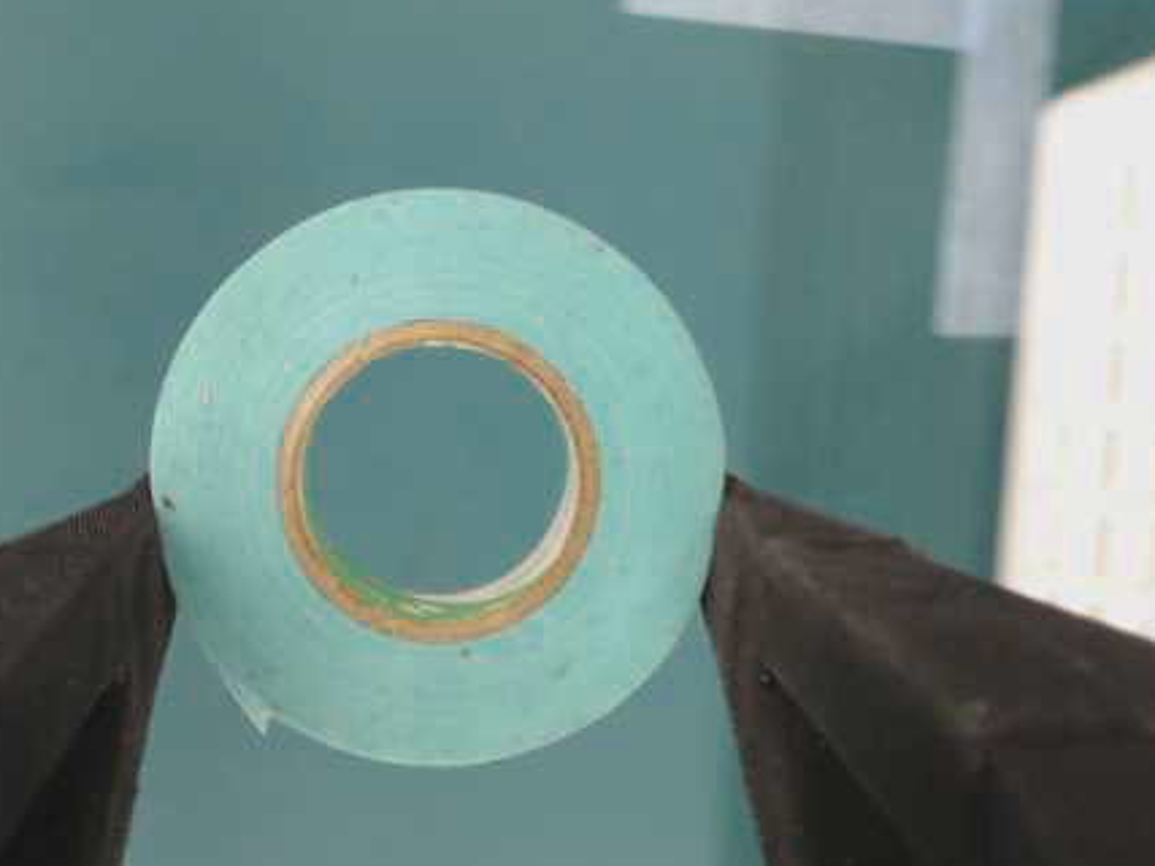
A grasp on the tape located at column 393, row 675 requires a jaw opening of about 5.1 cm.
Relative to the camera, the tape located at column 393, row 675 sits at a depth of 16.1 cm.
